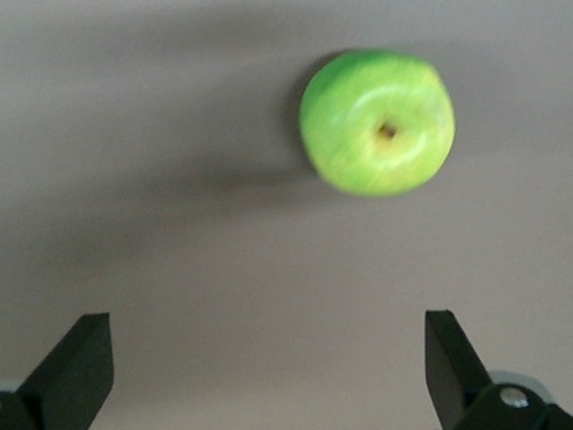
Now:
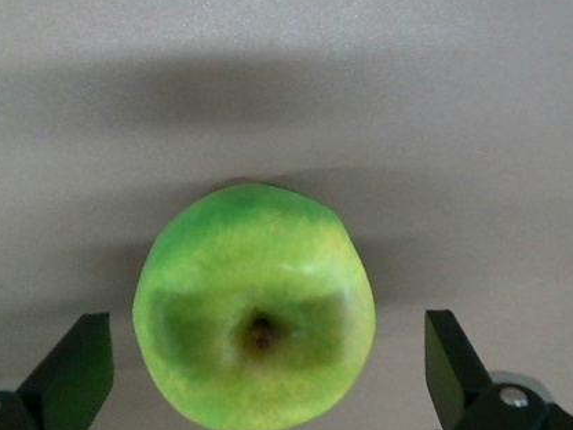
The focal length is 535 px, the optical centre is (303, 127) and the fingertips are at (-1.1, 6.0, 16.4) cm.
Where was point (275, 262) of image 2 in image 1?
[398, 85]
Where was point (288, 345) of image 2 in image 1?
[405, 137]
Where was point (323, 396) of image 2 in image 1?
[426, 168]
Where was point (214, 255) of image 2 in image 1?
[360, 82]
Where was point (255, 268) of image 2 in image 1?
[386, 88]
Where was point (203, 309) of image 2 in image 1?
[356, 114]
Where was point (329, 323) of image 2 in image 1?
[430, 122]
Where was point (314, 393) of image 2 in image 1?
[422, 165]
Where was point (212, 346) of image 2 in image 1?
[361, 137]
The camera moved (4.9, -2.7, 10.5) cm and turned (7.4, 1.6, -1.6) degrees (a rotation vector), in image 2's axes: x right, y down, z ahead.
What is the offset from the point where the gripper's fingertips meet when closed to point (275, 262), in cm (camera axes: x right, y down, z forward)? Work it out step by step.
Match in image 1: (398, 85)
Lens distortion: small
Corrected for the turn = (398, 85) rotated by (-7.4, -1.6, 1.6) degrees = (383, 157)
Shift in x = 383 - 275 = 108 px
Pixels from centre = 383 - 303 = 80 px
Depth = (focal length * move right - pixels from centre * move ahead) / shift = (535 * 4.9 - 80 * 10.5) / 108 = (2621.5 - 840) / 108 = 1781.5 / 108 = 16.5 cm
Right of the camera = (x - centre x) * depth / focal length = (275 - 303) * 16.5 / 535 = -0.9 cm
Down from the camera = (y - centre y) * depth / focal length = (262 - 127) * 16.5 / 535 = 4.2 cm
Offset = (right, down, depth) - fingertips = (-0.9, 4.2, 16.5) - (-1.1, 6.0, 16.4) = (0.2, -1.8, 0.1) cm
Between the fingers? maybe
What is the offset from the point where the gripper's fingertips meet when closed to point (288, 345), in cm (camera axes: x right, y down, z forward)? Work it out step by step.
Match in image 1: (405, 137)
Lens distortion: small
Corrected for the turn = (405, 137) rotated by (-7.4, -1.6, 1.6) degrees = (389, 209)
Shift in y = 209 - 345 = -136 px
Pixels from centre = 209 - 127 = 82 px
Depth = (focal length * move down - pixels from centre * move ahead) / shift = (535 * (-2.7) - 82 * 10.5) / (-136) = (-1444.5 - 861) / (-136) = -2305.5 / (-136) = 17.0 cm
Right of the camera = (x - centre x) * depth / focal length = (288 - 303) * 17.0 / 535 = -0.5 cm
Down from the camera = (y - centre y) * depth / focal length = (345 - 127) * 17.0 / 535 = 6.9 cm
Offset = (right, down, depth) - fingertips = (-0.5, 6.9, 17.0) - (-1.1, 6.0, 16.4) = (0.6, 0.9, 0.6) cm
Between the fingers? maybe
